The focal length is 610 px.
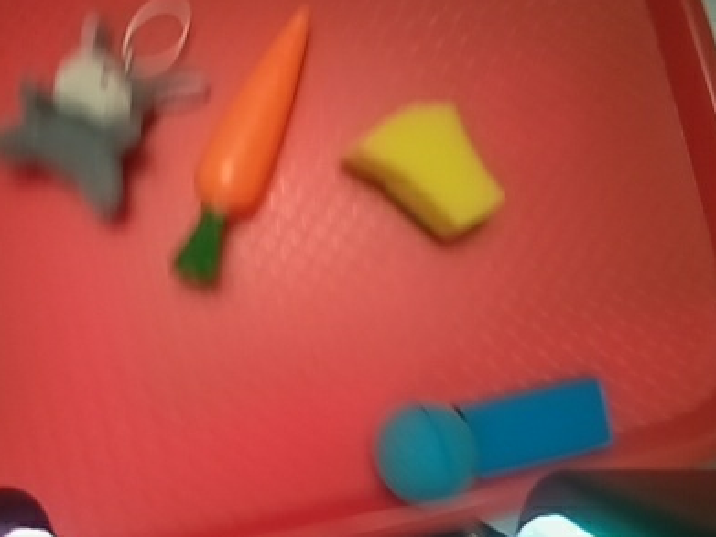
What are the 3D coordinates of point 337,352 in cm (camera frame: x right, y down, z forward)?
(-0.8, 3.4, 24.5)

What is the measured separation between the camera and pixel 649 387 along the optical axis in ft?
0.860

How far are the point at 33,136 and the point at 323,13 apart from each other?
0.130 meters

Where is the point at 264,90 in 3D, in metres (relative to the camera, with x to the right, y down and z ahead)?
(-0.036, -0.071, 0.241)

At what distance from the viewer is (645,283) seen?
10.54 inches

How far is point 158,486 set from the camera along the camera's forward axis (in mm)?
229

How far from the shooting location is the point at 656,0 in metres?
0.281

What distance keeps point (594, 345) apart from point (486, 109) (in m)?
0.108

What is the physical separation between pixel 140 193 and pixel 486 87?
0.152m

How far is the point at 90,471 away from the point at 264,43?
7.53 inches

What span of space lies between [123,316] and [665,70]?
0.843 ft

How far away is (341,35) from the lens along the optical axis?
0.856ft

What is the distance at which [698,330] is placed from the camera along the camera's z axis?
0.268m

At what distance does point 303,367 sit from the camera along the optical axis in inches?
9.55

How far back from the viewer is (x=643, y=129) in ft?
0.907

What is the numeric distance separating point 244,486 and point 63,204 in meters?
0.137

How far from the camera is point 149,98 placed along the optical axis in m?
0.239

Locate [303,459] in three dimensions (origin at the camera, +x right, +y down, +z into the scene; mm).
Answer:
(-21, 76, 238)
